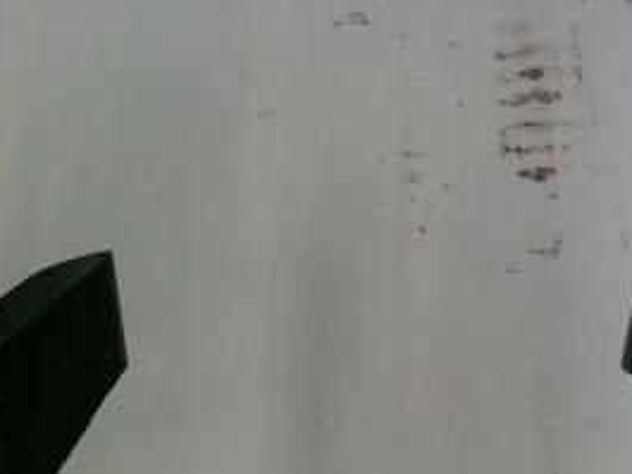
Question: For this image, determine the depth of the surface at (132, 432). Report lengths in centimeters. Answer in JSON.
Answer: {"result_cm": 20.6}

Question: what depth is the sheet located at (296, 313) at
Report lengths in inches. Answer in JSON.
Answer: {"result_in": 8.4}

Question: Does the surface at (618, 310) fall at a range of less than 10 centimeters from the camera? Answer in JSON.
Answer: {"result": false}

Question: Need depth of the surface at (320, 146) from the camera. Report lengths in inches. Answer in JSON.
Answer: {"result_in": 8.7}

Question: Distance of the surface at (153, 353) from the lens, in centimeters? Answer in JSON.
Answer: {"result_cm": 21.0}

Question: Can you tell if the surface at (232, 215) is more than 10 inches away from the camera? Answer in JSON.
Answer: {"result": false}

